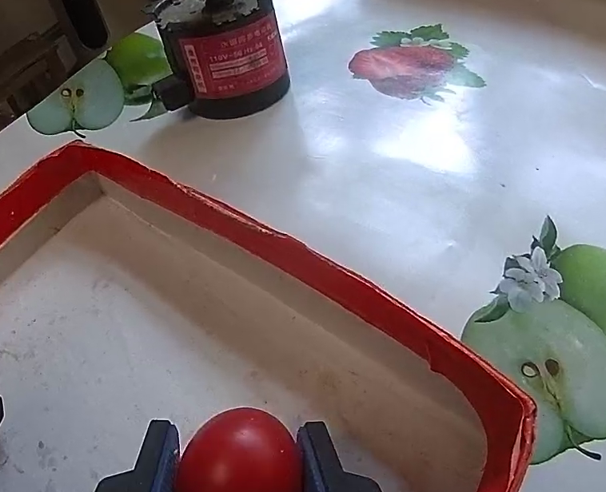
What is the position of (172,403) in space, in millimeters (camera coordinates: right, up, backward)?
(-39, -48, -141)

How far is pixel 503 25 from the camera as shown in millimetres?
285

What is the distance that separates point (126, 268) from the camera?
18.0 cm

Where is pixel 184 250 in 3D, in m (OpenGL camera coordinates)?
(-0.044, -0.001, -0.180)

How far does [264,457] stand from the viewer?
0.099 m

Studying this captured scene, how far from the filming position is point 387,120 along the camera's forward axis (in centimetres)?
22.4

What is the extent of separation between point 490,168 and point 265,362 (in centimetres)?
12.3

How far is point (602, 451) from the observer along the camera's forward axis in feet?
0.380

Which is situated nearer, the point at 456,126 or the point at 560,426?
the point at 560,426

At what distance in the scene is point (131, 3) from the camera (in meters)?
1.647

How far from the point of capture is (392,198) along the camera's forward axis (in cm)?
19.1

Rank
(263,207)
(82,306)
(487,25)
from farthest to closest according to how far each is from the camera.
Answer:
1. (487,25)
2. (263,207)
3. (82,306)

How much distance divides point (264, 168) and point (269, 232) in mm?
78

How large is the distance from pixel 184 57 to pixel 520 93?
0.554 ft

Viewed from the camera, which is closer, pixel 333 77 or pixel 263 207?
pixel 263 207

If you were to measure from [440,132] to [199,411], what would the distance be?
0.158 meters

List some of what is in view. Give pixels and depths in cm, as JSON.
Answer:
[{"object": "red tomato", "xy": [240, 472], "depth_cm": 9.6}, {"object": "counter", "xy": [500, 175], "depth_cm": 19.2}]

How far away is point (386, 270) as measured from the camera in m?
0.169
